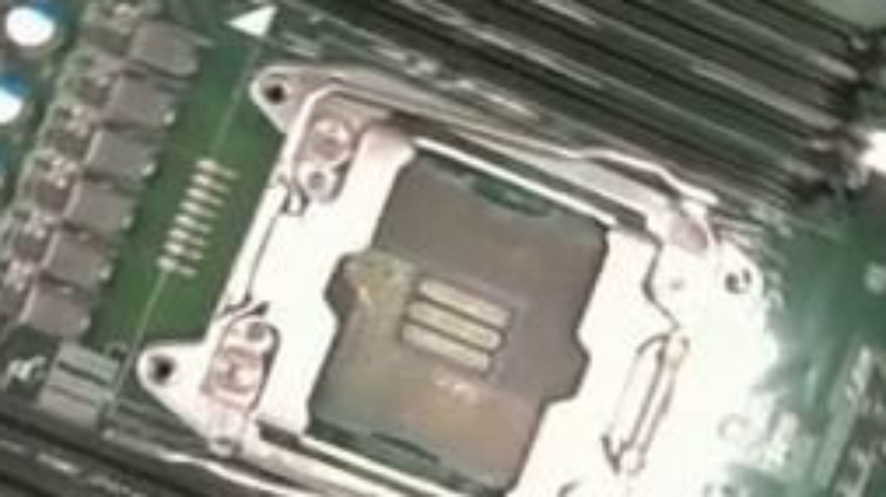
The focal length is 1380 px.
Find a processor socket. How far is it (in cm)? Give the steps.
Position in the image: (467, 313)
Edge pixels: (245, 236), (676, 403)
Size in pixels = √((676 - 245)² + (403 - 236)²) = 462 px
Physical size ≈ 8.7 cm
Distance from the camera = focal length · physical size / size in pixels = 1380 · 8.7 / 462 = 26.0 cm
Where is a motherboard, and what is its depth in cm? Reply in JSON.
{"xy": [264, 243], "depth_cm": 25.4}
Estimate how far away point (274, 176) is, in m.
0.254
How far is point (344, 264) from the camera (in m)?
0.255
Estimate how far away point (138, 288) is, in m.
0.256
